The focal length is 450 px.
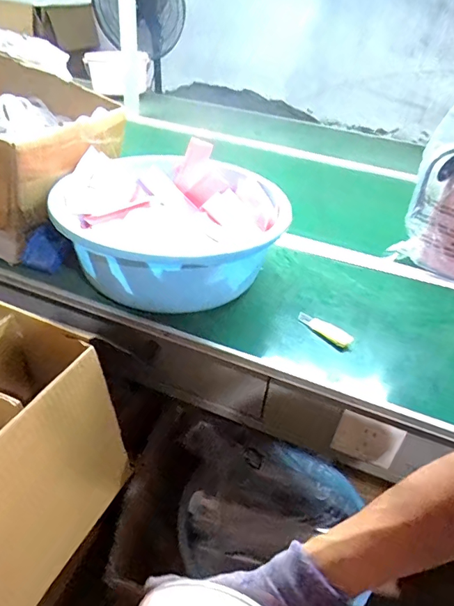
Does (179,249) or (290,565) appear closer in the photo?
(290,565)

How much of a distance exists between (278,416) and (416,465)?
7.86 inches

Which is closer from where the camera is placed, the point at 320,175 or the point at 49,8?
the point at 320,175

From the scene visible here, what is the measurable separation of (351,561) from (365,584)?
0.073 ft

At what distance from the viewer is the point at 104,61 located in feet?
4.680

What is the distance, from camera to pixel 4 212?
66.6cm

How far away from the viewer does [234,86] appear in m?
2.409

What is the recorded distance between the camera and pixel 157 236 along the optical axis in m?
0.792

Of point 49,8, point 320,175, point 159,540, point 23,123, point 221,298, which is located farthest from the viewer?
point 49,8

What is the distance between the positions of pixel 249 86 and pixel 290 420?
2158 mm

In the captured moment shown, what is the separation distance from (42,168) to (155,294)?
0.266m

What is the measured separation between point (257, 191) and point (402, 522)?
1.796ft

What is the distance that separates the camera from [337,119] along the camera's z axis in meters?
2.216

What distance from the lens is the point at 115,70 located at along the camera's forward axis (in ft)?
4.633

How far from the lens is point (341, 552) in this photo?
38.1 centimetres

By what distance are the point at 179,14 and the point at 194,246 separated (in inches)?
63.93

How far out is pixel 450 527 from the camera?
14.67 inches

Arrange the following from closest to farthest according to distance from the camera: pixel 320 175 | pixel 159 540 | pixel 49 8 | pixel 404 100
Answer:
pixel 159 540, pixel 320 175, pixel 404 100, pixel 49 8

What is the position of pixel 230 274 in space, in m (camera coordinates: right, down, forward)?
(0.005, -0.039, 0.623)

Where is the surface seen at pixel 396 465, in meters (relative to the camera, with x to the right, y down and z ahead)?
(0.239, 0.229, 0.633)

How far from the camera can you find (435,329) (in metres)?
0.695

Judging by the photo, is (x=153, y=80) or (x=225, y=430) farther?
(x=153, y=80)

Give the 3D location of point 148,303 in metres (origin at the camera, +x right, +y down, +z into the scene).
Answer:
(-0.113, 0.001, 0.650)
